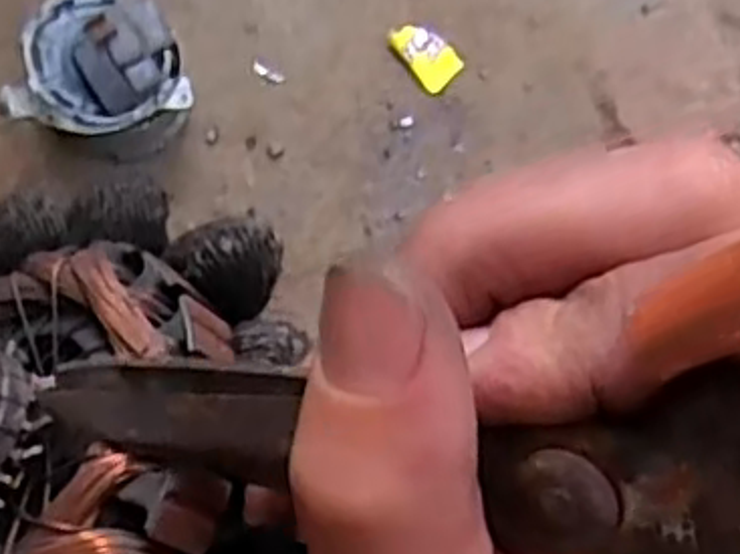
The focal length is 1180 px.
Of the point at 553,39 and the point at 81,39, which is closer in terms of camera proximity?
the point at 81,39

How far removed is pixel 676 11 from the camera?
88.2 cm

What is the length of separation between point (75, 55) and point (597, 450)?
2.277 ft

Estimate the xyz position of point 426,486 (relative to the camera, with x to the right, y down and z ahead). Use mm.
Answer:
(6, 24, 133)

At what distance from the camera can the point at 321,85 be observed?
0.86 m

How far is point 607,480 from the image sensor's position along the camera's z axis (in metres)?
0.13

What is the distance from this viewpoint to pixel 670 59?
2.855ft

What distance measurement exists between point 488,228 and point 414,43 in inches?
28.76

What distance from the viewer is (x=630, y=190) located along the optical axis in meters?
0.14

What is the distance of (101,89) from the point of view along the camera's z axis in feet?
2.54

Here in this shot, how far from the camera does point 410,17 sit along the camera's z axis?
0.88 metres

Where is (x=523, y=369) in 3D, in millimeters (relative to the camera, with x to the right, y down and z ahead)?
(17, 11, 134)

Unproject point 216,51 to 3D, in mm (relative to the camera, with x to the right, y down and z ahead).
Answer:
(-111, -164, 858)

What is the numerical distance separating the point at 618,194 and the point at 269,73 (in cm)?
73.4

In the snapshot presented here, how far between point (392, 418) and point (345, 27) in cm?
76.6

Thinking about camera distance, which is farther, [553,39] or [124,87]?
[553,39]

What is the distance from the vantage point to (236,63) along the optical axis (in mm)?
856

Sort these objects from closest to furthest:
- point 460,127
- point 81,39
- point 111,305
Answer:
point 111,305, point 81,39, point 460,127

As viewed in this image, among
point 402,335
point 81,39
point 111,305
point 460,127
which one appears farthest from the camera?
point 460,127

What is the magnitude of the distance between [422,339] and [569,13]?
0.79m

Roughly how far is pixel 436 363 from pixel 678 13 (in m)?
0.81

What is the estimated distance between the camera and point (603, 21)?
87.7 cm
